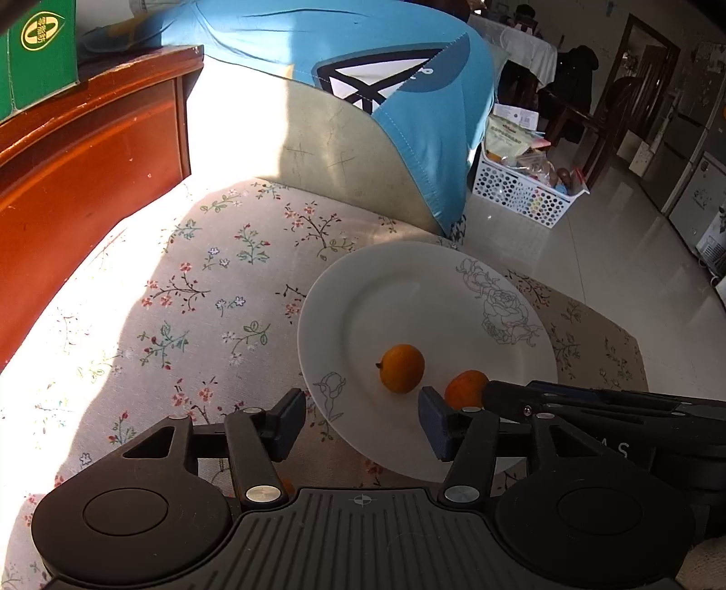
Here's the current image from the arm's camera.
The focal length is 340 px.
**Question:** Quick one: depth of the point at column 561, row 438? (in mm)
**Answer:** 80 millimeters

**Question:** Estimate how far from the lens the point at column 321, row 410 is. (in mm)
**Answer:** 194 millimeters

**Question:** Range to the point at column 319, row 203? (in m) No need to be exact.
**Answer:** 0.33 meters

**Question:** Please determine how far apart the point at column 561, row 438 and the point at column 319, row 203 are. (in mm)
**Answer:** 306 millimeters

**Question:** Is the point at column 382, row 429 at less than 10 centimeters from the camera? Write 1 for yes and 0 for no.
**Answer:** 0

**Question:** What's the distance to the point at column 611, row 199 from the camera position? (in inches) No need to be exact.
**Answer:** 66 inches

